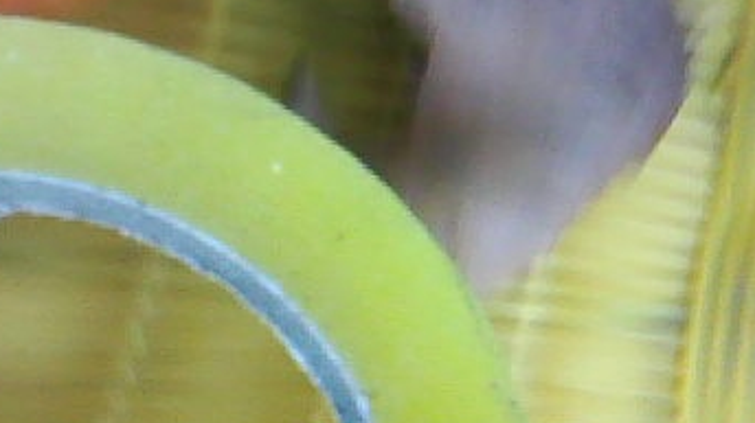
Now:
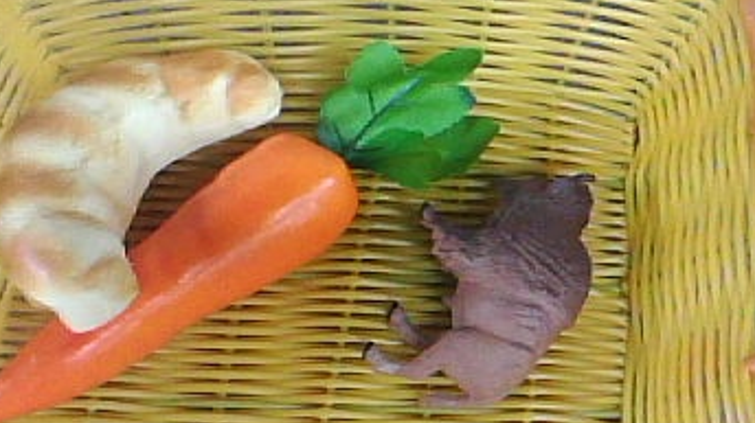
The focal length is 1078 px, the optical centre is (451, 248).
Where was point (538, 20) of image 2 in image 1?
out of view
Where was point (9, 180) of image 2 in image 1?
out of view
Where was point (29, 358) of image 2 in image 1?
out of view
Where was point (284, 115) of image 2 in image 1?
out of view
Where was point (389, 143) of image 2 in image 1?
out of view
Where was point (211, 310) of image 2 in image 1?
out of view
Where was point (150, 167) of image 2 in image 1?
out of view
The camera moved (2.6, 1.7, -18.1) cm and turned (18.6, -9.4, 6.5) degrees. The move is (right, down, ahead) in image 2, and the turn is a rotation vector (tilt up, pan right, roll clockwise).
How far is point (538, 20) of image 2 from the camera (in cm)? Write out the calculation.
Match in image 1: out of view, so can't triangulate
Depth ~ 38.9 cm
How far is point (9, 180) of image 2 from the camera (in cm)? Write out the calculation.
Match in image 1: out of view, so can't triangulate
Depth ~ 33.5 cm
